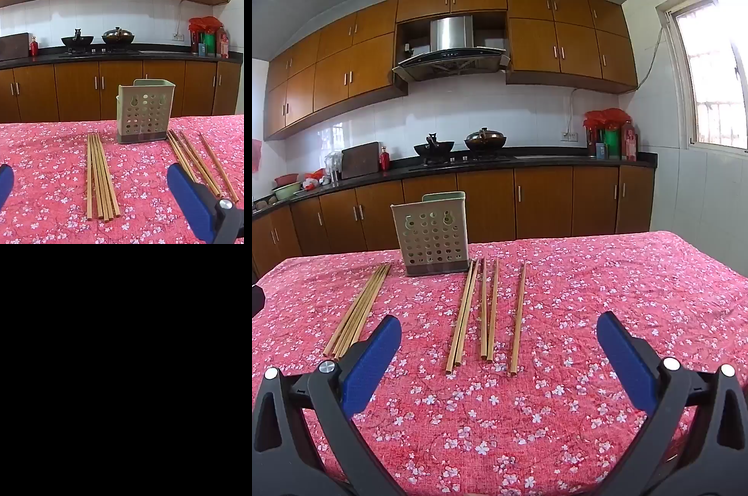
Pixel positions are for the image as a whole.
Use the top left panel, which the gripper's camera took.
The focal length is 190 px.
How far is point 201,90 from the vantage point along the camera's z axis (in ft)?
5.568

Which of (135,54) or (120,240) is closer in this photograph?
(120,240)

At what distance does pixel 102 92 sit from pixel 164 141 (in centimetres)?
117.7

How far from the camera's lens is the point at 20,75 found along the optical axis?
1.379 metres

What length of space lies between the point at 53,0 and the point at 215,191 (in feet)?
7.175

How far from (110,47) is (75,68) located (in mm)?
443

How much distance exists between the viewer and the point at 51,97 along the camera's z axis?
1505 millimetres

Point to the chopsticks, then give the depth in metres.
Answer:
(101, 177), 0.321 metres

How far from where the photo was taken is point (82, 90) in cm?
152.8

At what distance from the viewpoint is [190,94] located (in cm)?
169.5

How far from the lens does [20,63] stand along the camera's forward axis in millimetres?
1352

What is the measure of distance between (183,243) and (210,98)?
180.1cm

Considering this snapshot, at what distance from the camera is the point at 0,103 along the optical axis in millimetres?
1440

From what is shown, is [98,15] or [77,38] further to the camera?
[98,15]

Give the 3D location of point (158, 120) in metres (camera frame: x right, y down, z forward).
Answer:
(0.087, -0.003, 0.441)

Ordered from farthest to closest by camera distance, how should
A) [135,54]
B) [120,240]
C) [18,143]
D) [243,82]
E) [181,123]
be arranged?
1. [243,82]
2. [135,54]
3. [181,123]
4. [18,143]
5. [120,240]

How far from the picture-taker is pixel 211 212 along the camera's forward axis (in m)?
0.069

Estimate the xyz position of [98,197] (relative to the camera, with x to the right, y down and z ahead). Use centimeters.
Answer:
(-3.5, 12.1, 27.6)

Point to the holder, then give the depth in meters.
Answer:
(145, 114), 0.426 meters
